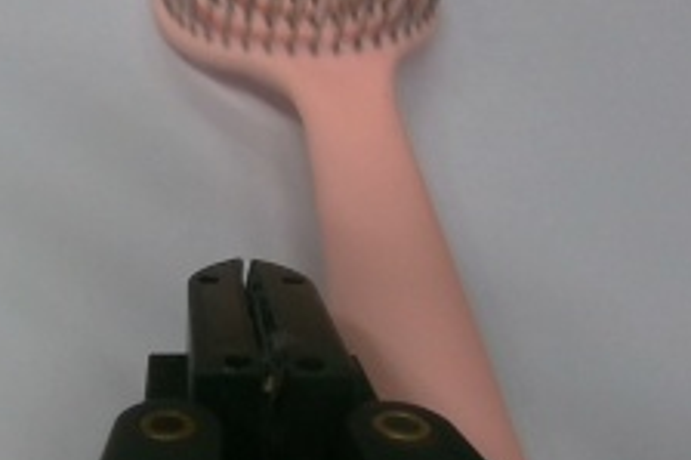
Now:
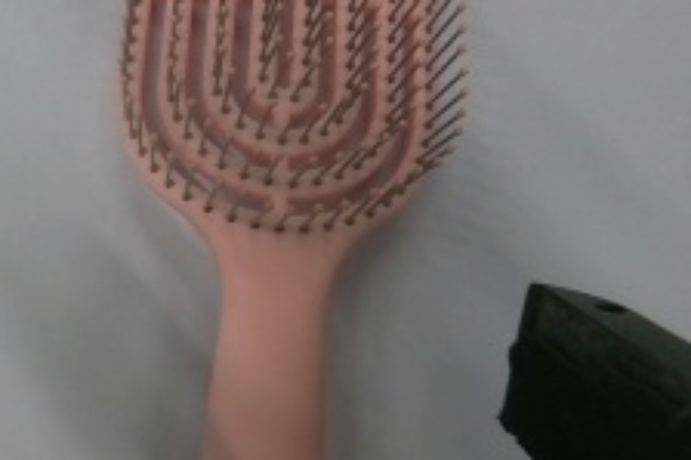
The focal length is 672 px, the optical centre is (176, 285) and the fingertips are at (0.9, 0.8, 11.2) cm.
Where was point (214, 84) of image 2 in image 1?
out of view
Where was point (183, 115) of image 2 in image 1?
out of view
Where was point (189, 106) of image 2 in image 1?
out of view
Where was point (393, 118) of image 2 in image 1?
out of view
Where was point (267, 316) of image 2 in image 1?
[349, 114]
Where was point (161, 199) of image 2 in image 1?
[215, 74]
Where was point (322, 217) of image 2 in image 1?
[369, 39]
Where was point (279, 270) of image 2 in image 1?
[347, 79]
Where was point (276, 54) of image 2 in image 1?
out of view
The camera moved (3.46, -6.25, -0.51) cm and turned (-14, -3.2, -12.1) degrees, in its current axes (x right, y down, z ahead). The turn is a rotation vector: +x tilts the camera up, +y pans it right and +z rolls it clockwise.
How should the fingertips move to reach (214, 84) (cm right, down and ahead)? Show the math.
In image 1: out of view, so can't triangulate
Depth ≈ 14.0 cm
Right of the camera = (x - centre x) × depth / focal length = (214 - 176) × 14.0 / 672 = 0.8 cm
Down from the camera = (y - centre y) × depth / focal length = (84 - 285) × 14.0 / 672 = -4.2 cm
Offset = (right, down, depth) - fingertips = (0.8, -4.2, 14.0) - (0.9, 0.8, 11.2) = (-0.1, -5.0, 2.8) cm
Between the fingers? no
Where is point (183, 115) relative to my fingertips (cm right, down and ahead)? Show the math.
In image 1: out of view, so can't triangulate
Depth ≈ 13.8 cm
Right of the camera = (x - centre x) × depth / focal length = (183 - 176) × 13.8 / 672 = 0.1 cm
Down from the camera = (y - centre y) × depth / focal length = (115 - 285) × 13.8 / 672 = -3.5 cm
Offset = (right, down, depth) - fingertips = (0.1, -3.5, 13.8) - (0.9, 0.8, 11.2) = (-0.8, -4.3, 2.6) cm
Between the fingers? no
